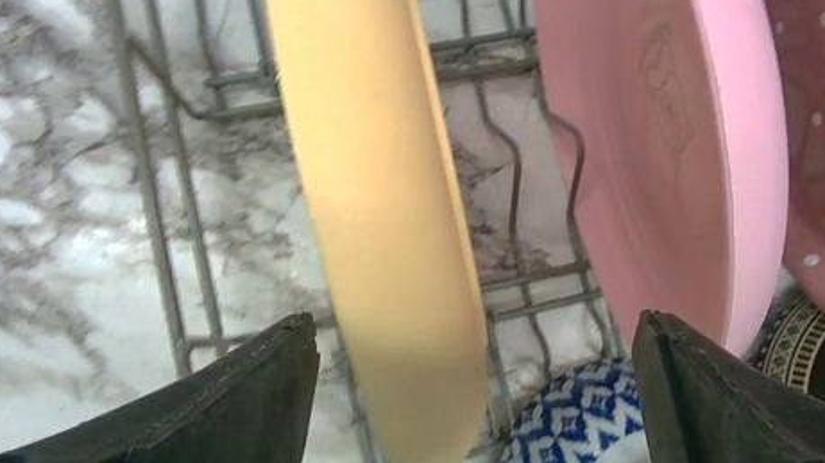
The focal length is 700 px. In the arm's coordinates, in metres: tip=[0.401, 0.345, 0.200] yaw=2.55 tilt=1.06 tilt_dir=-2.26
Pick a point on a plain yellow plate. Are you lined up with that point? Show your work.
Plain yellow plate: at (353, 58)
Going straight down, the gripper lands at: (472, 336)
Offset right in the image: about -0.027 m
Offset up in the image: about 0.053 m
Image right, in the arm's axes = (cos(yaw), sin(yaw)) = (cos(2.55), sin(2.55)) = (-0.830, 0.558)
Image up, in the arm's axes = (-sin(yaw), cos(yaw)) = (-0.558, -0.830)
Move = offset right * image right + offset up * image up = -0.027 * (-0.830, 0.558) + 0.053 * (-0.558, -0.830) = (-0.007, -0.059) m
New position = tip + move = (0.401, 0.345) + (-0.007, -0.059) = (0.394, 0.286) m
Distance to move = sqrt((-0.007)^2 + (-0.059)^2) = 0.059 m
Lined up (within 0.02 m)? 0.059 >= 0.02, so no
